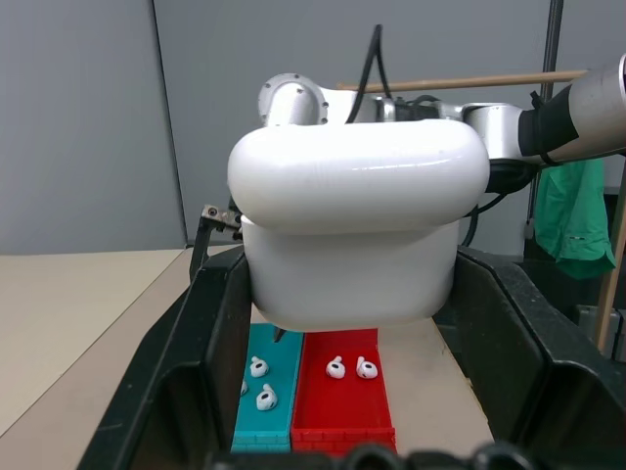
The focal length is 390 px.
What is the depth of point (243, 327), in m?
0.09
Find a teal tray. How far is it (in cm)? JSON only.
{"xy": [264, 436], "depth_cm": 25.6}
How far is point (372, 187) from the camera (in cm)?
7.2
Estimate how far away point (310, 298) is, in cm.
9.1
